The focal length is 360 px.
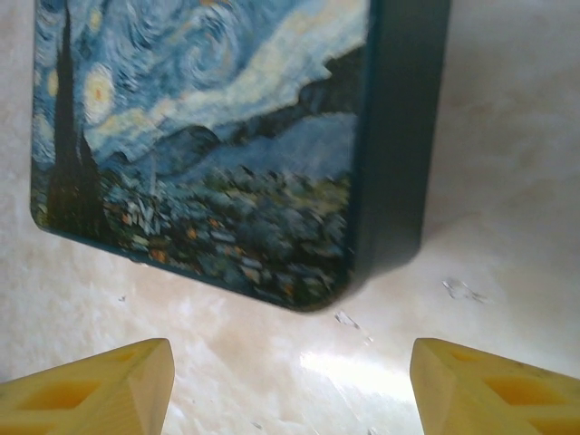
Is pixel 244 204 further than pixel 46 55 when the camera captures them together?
No

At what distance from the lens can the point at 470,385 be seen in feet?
0.217

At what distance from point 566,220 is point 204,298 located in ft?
0.593

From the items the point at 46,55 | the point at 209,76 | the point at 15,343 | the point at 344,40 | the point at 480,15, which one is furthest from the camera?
the point at 15,343

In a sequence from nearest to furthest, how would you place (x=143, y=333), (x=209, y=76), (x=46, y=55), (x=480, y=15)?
(x=209, y=76) → (x=480, y=15) → (x=46, y=55) → (x=143, y=333)

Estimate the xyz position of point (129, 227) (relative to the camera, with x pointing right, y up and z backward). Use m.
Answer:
(-0.058, -0.002, -0.129)

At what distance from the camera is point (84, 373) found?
0.072 meters

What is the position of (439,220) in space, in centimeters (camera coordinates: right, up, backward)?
(5.9, 0.0, -14.1)

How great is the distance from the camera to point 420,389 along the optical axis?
0.088m

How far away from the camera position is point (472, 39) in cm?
13.3

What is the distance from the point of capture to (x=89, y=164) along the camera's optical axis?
14.4 cm

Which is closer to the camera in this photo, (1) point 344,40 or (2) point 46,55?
(1) point 344,40

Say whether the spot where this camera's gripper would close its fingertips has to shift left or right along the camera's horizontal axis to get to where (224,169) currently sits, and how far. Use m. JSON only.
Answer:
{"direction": "left", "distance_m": 0.019}

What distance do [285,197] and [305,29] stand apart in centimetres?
4.1

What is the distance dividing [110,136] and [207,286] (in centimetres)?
10.8

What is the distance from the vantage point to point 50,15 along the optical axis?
15.9 cm

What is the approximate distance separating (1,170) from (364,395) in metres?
0.445

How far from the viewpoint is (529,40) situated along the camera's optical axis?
0.403 feet

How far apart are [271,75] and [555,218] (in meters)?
0.106

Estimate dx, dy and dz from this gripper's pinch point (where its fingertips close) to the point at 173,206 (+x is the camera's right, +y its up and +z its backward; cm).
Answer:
(-3.8, 4.0, -2.2)

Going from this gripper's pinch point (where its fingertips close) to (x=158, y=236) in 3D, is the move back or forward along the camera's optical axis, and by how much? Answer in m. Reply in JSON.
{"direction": "forward", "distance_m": 0.026}

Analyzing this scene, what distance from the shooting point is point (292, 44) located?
88 mm

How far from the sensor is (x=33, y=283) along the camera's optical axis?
1.153 ft

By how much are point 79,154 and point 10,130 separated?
12.47 inches

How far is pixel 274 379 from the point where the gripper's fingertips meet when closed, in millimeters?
106

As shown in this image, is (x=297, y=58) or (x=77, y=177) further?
(x=77, y=177)

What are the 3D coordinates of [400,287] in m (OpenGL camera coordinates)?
(0.046, -0.028, -0.150)
